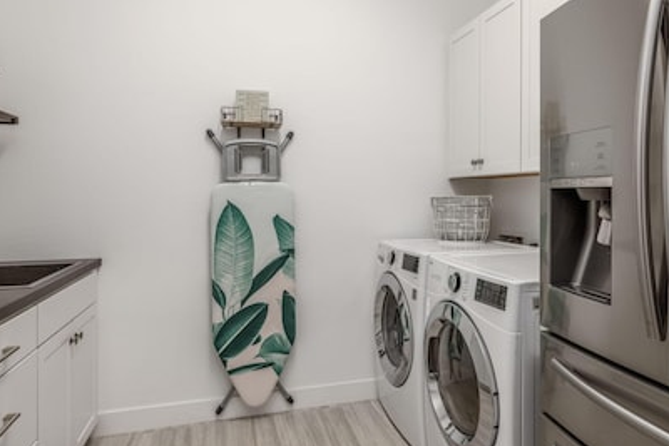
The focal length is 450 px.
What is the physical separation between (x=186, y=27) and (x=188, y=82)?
0.30m

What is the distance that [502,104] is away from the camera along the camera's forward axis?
7.23 feet

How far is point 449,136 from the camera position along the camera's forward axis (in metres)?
2.81

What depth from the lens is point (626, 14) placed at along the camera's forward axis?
3.03 feet

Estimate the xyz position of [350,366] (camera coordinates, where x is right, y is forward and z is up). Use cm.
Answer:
(11, 277, -86)

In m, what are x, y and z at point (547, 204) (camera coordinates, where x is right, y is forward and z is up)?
(0.61, 1.24, 0.05)

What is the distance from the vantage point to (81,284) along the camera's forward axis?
2.16m

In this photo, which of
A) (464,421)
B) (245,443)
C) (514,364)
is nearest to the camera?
(514,364)

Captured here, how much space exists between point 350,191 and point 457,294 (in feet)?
3.96

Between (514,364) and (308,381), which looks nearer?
(514,364)

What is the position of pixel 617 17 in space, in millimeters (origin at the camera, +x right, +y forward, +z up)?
(633, 946, 459)

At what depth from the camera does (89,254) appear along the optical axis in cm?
245

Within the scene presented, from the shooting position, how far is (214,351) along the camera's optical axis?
2.59 metres

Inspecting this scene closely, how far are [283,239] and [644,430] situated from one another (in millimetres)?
1906

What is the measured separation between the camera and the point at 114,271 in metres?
2.48

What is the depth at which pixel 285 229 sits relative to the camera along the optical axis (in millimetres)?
2536

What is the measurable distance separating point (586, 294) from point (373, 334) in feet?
5.77

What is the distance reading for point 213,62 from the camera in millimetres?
2527

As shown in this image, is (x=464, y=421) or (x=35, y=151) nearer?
(x=464, y=421)

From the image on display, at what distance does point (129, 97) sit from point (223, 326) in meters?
1.30

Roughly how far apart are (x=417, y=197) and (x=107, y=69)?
6.09 feet

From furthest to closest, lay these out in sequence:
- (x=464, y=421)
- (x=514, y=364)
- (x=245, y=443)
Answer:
(x=245, y=443) → (x=464, y=421) → (x=514, y=364)

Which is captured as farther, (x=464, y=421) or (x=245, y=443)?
(x=245, y=443)
